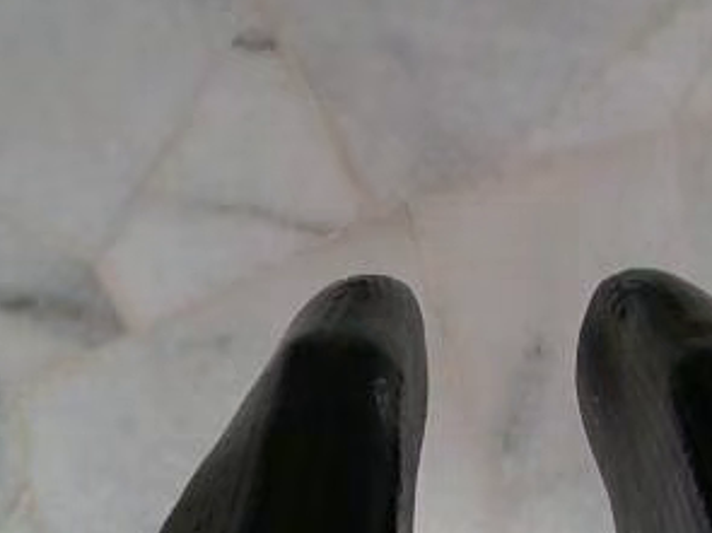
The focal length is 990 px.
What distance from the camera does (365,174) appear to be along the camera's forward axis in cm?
67.7

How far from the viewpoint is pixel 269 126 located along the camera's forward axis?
27.44 inches

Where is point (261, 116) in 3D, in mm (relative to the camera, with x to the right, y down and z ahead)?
(-65, -105, 699)

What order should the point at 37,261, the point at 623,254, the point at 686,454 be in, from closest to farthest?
the point at 686,454 → the point at 623,254 → the point at 37,261

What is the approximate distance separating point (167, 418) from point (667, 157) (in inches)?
15.02

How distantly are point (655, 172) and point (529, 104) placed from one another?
0.095m

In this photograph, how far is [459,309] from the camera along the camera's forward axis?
650 mm

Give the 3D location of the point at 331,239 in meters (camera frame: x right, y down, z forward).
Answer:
(-0.015, -0.018, 0.677)

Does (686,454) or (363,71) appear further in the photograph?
(363,71)

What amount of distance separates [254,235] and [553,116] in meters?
0.221

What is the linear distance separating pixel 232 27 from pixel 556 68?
0.766ft

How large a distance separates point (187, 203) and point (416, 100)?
177mm

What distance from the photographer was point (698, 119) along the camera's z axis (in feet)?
2.068

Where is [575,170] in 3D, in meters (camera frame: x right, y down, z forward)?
(0.147, -0.064, 0.644)

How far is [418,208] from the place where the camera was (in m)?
0.665

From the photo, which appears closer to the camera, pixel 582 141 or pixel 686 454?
pixel 686 454

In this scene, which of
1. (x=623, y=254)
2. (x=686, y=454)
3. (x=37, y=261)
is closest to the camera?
(x=686, y=454)

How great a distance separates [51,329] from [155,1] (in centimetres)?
24.9

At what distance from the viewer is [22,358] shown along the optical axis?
722 mm

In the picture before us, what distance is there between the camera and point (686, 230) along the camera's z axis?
62.3cm

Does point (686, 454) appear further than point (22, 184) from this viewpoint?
No

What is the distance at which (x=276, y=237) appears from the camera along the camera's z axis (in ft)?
2.253

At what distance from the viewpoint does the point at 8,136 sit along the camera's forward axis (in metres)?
0.749
